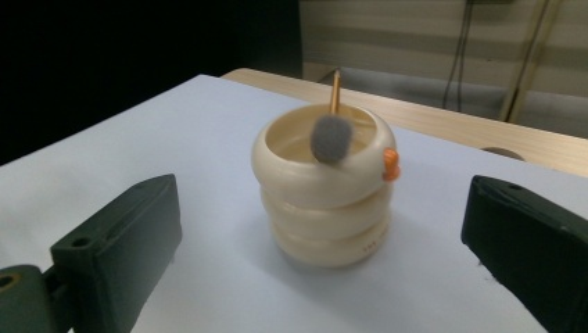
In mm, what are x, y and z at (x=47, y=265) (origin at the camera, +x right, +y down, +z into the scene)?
(-227, 92, 276)

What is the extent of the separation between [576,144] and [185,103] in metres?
0.544

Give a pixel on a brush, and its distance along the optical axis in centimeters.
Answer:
[332,139], 15.9 centimeters

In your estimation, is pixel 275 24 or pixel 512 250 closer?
pixel 512 250

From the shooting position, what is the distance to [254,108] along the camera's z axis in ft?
1.534

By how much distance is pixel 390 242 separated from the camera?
24.7cm

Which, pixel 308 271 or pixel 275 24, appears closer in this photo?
pixel 308 271

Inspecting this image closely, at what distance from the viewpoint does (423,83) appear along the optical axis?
5.975 ft

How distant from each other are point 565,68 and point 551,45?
0.102 metres

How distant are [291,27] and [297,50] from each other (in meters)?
0.111

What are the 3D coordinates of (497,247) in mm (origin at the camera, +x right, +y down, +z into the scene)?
(54, 21, 79)

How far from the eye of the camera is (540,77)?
1.165 meters

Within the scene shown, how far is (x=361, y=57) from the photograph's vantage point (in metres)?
1.549

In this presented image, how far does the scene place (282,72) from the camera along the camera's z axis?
1.320 metres

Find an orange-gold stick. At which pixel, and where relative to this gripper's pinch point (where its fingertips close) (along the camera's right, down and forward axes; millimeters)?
(336, 90), offset (24, -67, 120)

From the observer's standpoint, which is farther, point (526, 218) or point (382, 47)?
point (382, 47)

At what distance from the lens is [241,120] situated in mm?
447

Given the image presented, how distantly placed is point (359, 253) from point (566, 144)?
0.970ft

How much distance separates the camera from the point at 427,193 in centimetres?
28.2
